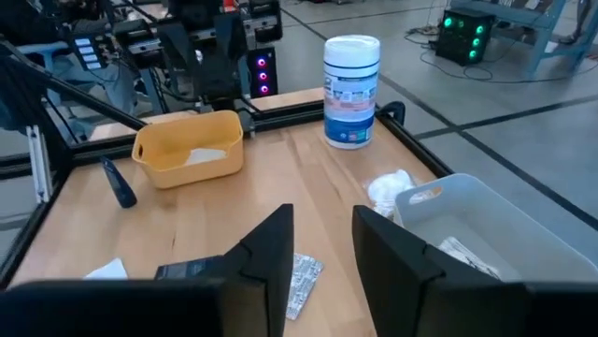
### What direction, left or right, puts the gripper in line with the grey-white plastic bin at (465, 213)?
Should be right.

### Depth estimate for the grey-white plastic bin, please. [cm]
I'd estimate 47.1 cm.

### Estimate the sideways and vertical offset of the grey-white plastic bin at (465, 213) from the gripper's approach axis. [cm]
Shift 25.1 cm to the right and 17.8 cm down.

